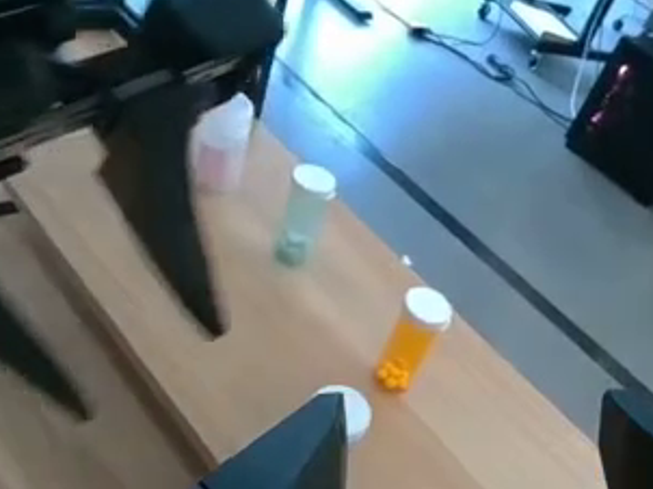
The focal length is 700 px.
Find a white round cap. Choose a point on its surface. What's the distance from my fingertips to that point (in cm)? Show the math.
Where the fingertips would meet: at (486, 419), depth ≈ 10.9 cm
White round cap: at (427, 301), depth ≈ 37.2 cm
Forward = object depth - fingertip depth = 37.2 - 10.9 = 26.3 cm
Right of the fingertips ≈ -0.6 cm
Down from the fingertips ≈ -1.8 cm
Distance = √(forward² + right² + down²) = √(26.3² + (-0.6)² + (-1.8)²) = 26.4 cm
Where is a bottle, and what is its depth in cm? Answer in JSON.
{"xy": [314, 182], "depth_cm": 41.6}
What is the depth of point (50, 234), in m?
0.398
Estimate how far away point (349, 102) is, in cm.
269.1
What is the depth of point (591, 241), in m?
2.556
